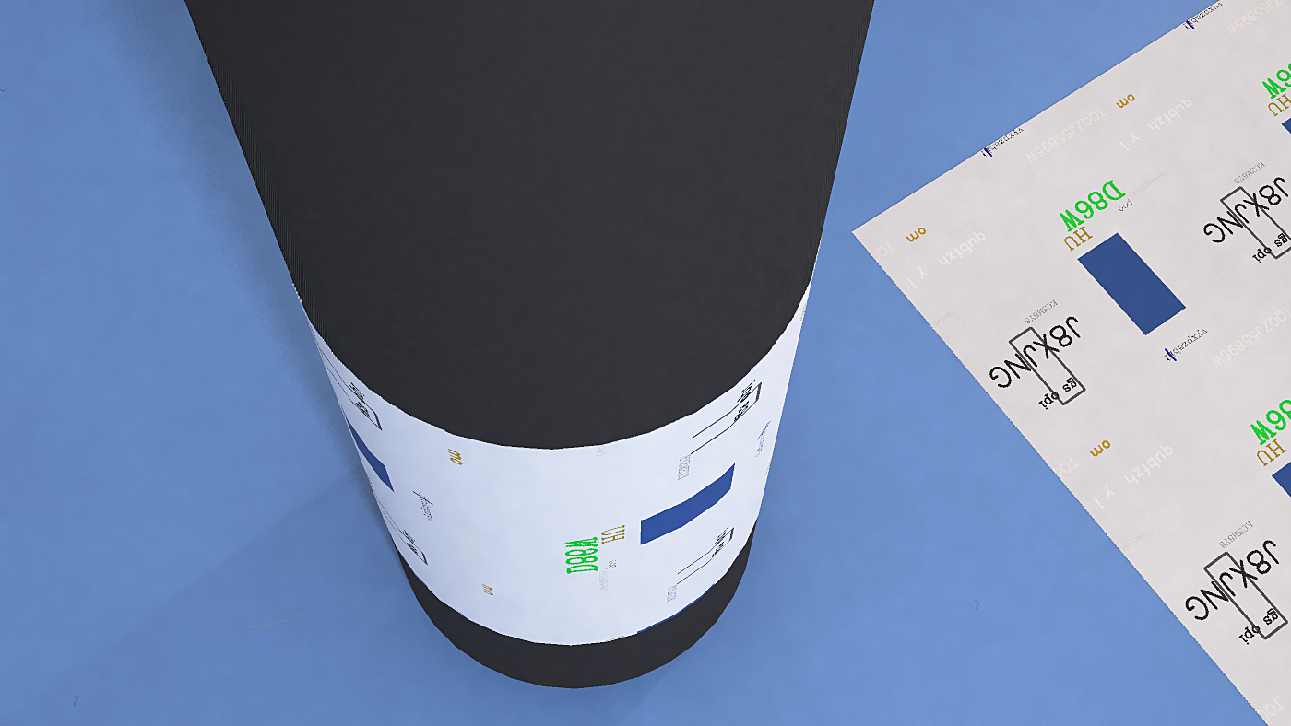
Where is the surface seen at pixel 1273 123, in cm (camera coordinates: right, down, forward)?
(17.3, -6.6, 46.8)

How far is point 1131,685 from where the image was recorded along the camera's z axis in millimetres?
404

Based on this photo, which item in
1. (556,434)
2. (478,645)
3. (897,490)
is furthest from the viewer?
(897,490)

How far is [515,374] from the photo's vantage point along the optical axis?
0.235 m

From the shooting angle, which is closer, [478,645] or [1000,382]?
[478,645]

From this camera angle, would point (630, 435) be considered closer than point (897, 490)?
Yes

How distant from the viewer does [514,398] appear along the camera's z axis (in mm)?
243

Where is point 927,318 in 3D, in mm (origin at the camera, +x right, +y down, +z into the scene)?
(73, -12, 442)

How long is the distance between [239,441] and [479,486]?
6.44 inches

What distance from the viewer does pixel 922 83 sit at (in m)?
0.472

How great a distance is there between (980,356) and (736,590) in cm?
9.0

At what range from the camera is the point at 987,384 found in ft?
1.427

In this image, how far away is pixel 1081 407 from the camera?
43.3 centimetres

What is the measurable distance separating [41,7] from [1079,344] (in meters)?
0.300

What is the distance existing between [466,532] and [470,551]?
0.011 metres

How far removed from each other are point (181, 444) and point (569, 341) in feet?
0.747

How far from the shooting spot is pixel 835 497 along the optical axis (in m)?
0.422

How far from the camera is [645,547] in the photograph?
31.3 cm

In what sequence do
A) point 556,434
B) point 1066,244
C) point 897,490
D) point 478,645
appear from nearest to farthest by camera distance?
point 556,434 → point 478,645 → point 897,490 → point 1066,244

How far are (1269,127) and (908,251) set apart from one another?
0.358 ft

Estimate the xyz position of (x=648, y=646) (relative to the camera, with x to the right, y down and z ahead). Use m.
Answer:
(0.001, 0.063, 0.381)

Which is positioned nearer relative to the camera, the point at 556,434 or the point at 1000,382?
the point at 556,434

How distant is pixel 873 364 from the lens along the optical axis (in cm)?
43.7
